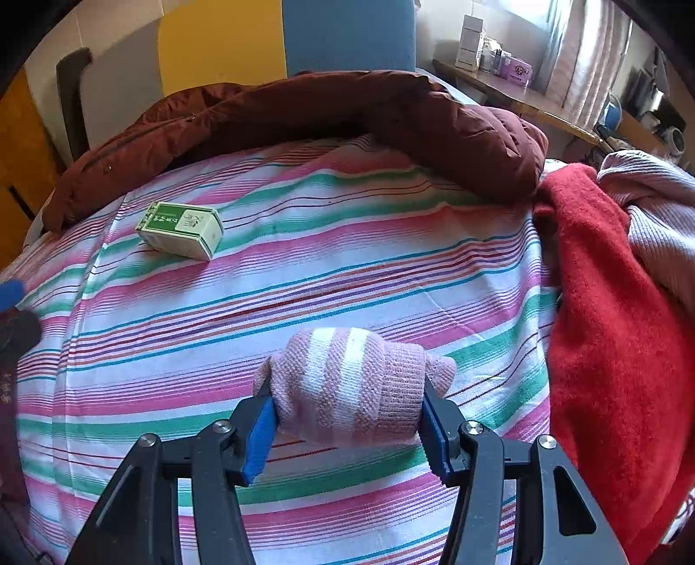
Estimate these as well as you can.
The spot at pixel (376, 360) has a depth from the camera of 102 millimeters.
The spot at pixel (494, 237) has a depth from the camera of 202 millimeters.
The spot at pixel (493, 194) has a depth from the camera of 215 millimeters.
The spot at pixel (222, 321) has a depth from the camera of 164 millimeters.
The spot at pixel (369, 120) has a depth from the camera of 240 millimeters.
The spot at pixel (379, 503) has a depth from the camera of 113 millimeters.
